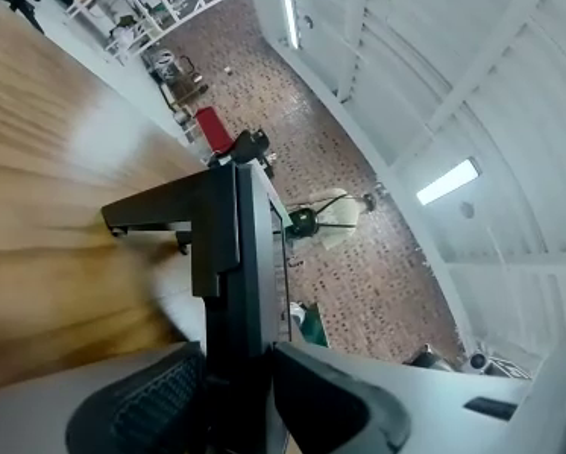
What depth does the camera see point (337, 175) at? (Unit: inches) Approximately 139.1 inches.
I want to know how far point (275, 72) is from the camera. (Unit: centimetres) Its depth is about 383.3 centimetres.
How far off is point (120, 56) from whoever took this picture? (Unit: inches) Around 84.4 inches.
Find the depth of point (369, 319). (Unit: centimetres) About 322.6 centimetres from the camera.
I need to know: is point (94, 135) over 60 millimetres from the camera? Yep
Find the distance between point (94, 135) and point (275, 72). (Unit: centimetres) About 465.5 centimetres, straight-line.
